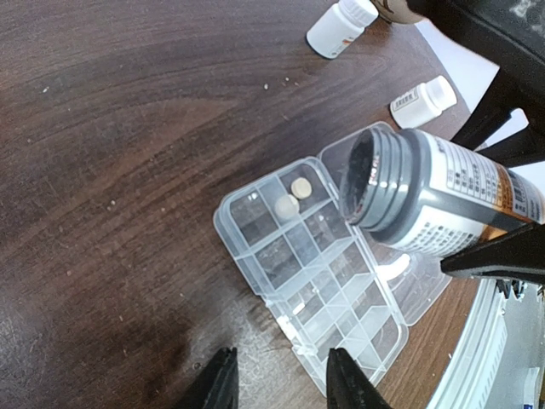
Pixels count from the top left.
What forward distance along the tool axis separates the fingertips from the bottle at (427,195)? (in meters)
Around 0.024 meters forward.
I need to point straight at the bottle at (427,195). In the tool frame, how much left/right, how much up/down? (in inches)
The gripper should go 2.0 inches right and 2.1 inches up.
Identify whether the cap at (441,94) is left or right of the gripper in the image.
Confirmed: right.
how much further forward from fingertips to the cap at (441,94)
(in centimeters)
16.9 centimeters from the fingertips.
